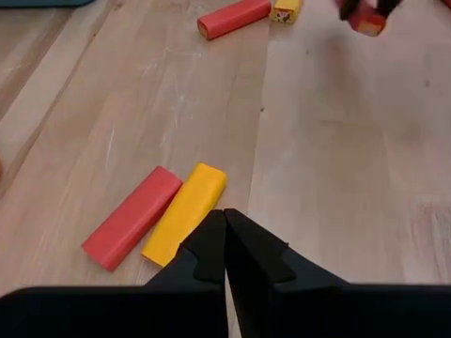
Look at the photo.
Suppose the picture is mirrored left-to-right. Is the yellow block located at <195, 198> then to the right or left of the red block located at <120, 231>? -> Left
Panning a tight window horizontally from the red block located at <120, 231> toward the yellow block located at <195, 198>: is that a pan to the left or right? -> Right
